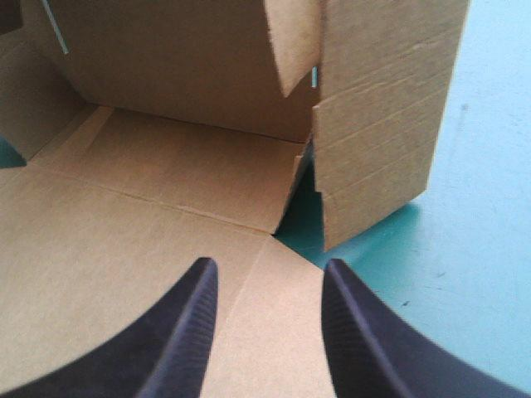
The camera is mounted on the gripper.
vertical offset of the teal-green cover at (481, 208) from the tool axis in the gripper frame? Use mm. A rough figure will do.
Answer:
down: 57 millimetres
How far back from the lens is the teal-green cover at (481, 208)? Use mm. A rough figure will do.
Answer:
around 311 millimetres
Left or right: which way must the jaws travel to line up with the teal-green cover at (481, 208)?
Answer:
right
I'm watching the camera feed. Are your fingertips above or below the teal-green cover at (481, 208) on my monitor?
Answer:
below
